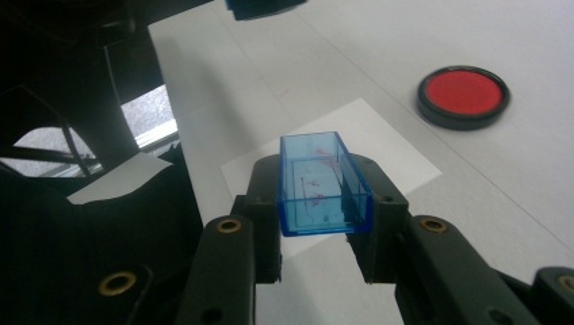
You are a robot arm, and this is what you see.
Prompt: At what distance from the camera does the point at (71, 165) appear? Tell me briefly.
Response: 1271 mm from the camera.

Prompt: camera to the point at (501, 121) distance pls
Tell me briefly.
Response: I'd estimate 233 mm.

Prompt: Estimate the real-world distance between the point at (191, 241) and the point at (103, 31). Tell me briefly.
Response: Estimated: 279 mm.

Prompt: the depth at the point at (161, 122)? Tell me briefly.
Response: Close to 1354 mm.

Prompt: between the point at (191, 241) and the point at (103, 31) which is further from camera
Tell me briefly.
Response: The point at (103, 31) is deeper.

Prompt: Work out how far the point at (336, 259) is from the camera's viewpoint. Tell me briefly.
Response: Approximately 194 mm.

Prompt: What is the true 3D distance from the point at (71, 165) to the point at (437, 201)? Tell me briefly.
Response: 1492 mm

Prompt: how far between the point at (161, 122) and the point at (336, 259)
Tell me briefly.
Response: 1333 mm or so.

